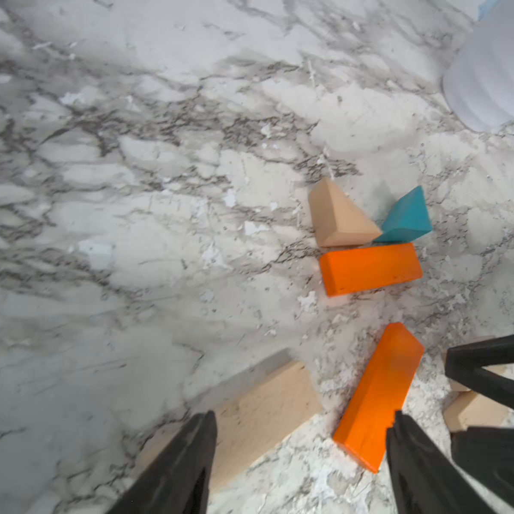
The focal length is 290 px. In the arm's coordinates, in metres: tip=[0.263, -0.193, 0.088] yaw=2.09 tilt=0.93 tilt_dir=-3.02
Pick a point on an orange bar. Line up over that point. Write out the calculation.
Orange bar: pixel (379, 397)
Going straight down, the gripper lands at: (238, 405)
Offset right in the image ≈ 0.091 m
Offset up in the image ≈ 0.001 m
Image right, in the arm's axes = (cos(yaw), sin(yaw)) = (cos(2.09), sin(2.09)) = (-0.496, 0.868)
Image up, in the arm's axes = (-sin(yaw), cos(yaw)) = (-0.868, -0.496)
Move = offset right · image right + offset up · image up = 0.091 · (-0.496, 0.868) + 0.001 · (-0.868, -0.496) = (-0.046, 0.078) m
Goal = tip + move = (0.263, -0.193) + (-0.046, 0.078) = (0.217, -0.115) m
Length of the move = √((-0.046)² + 0.078²) = 0.091 m
Lined up before moving (within 0.02 m)? 0.091 ≥ 0.02, so no
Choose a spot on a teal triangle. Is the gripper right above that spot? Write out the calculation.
Teal triangle: pixel (407, 223)
Going straight down, the gripper lands at: (238, 405)
Offset right in the image ≈ 0.120 m
Offset up in the image ≈ 0.117 m
Image right, in the arm's axes = (cos(yaw), sin(yaw)) = (cos(2.09), sin(2.09)) = (-0.496, 0.868)
Image up, in the arm's axes = (-sin(yaw), cos(yaw)) = (-0.868, -0.496)
Move = offset right · image right + offset up · image up = 0.120 · (-0.496, 0.868) + 0.117 · (-0.868, -0.496) = (-0.161, 0.046) m
Goal = tip + move = (0.263, -0.193) + (-0.161, 0.046) = (0.102, -0.147) m
Length of the move = √((-0.161)² + 0.046²) = 0.167 m
Lined up (within 0.02 m)? 0.167 ≥ 0.02, so no
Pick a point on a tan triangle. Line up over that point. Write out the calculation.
Tan triangle: pixel (345, 227)
Going straight down, the gripper lands at: (238, 405)
Offset right in the image ≈ 0.060 m
Offset up in the image ≈ 0.101 m
Image right, in the arm's axes = (cos(yaw), sin(yaw)) = (cos(2.09), sin(2.09)) = (-0.496, 0.868)
Image up, in the arm's axes = (-sin(yaw), cos(yaw)) = (-0.868, -0.496)
Move = offset right · image right + offset up · image up = 0.060 · (-0.496, 0.868) + 0.101 · (-0.868, -0.496) = (-0.117, 0.002) m
Goal = tip + move = (0.263, -0.193) + (-0.117, 0.002) = (0.146, -0.191) m
Length of the move = √((-0.117)² + 0.002²) = 0.117 m
Lined up before moving (within 0.02 m)? 0.117 ≥ 0.02, so no
